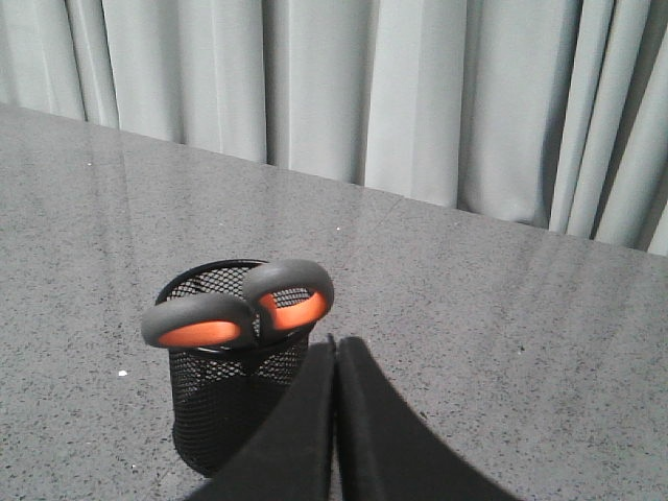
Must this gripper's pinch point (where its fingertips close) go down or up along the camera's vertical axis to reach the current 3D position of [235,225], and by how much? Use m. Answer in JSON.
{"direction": "up", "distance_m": 0.048}

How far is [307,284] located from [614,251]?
1.719ft

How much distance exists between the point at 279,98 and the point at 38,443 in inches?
21.98

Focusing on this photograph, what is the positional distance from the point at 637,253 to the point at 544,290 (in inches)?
6.66

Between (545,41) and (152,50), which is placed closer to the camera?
(545,41)

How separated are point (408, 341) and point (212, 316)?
0.25 metres

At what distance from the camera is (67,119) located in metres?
0.88

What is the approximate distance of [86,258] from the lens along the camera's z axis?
0.49m

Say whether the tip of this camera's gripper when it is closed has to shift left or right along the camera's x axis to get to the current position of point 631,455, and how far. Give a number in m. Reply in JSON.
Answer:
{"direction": "right", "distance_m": 0.190}

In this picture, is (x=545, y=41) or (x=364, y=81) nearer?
(x=545, y=41)

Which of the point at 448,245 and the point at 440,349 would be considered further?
the point at 448,245

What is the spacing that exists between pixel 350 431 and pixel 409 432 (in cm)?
1.0

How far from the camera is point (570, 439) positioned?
0.34 meters

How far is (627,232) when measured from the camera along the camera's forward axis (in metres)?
0.64

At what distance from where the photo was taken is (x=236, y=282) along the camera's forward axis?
0.32 meters

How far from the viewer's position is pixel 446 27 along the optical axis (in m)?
0.60

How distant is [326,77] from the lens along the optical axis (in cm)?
68.6

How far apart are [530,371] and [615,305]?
155mm

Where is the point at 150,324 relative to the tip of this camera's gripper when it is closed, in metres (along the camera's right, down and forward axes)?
(-0.071, 0.000, 0.075)

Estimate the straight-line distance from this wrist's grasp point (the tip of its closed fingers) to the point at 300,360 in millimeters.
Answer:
178

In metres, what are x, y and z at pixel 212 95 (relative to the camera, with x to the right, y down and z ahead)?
(-0.188, -0.216, 0.767)

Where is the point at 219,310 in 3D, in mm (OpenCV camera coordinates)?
(-46, 28, 199)

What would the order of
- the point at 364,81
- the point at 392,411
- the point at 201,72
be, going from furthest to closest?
the point at 201,72 > the point at 364,81 > the point at 392,411

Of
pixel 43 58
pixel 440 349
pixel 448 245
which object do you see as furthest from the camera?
pixel 43 58

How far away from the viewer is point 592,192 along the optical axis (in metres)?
0.63

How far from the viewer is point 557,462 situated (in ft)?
1.07

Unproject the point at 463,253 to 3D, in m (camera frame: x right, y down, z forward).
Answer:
(0.139, 0.015, 0.566)
